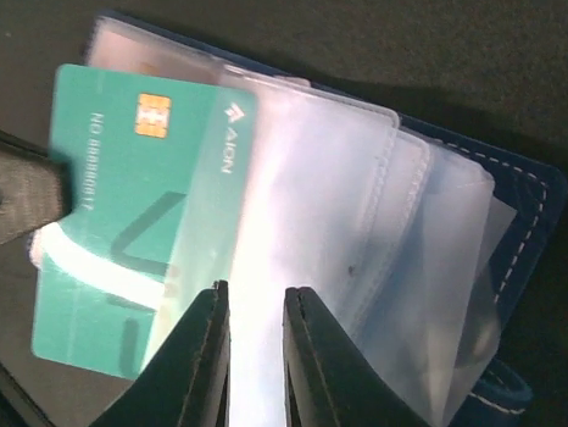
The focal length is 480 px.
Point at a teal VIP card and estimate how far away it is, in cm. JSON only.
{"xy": [154, 148], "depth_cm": 12.7}
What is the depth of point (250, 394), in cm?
9.8
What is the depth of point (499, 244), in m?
0.10
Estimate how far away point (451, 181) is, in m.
0.08
